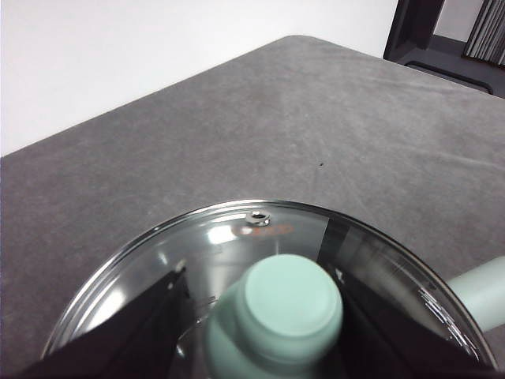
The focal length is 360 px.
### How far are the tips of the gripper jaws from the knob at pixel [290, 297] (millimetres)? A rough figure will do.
36 millimetres

